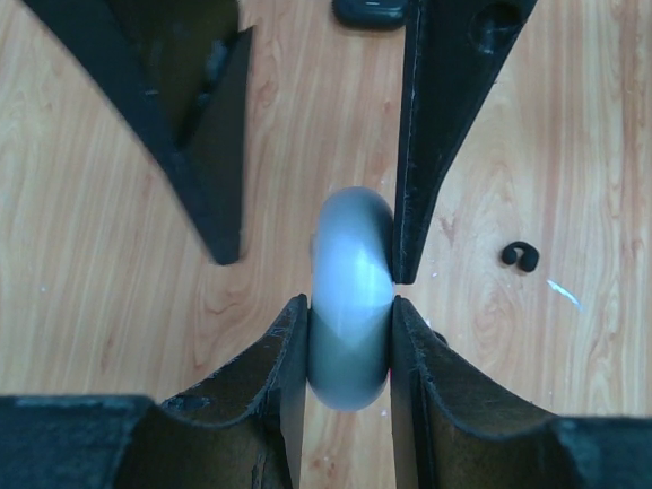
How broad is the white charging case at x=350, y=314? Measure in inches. Something like 0.9 in.
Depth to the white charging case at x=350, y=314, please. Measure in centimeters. Looks like 12.8 cm.
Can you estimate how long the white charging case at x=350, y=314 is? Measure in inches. Maybe 2.5 in.
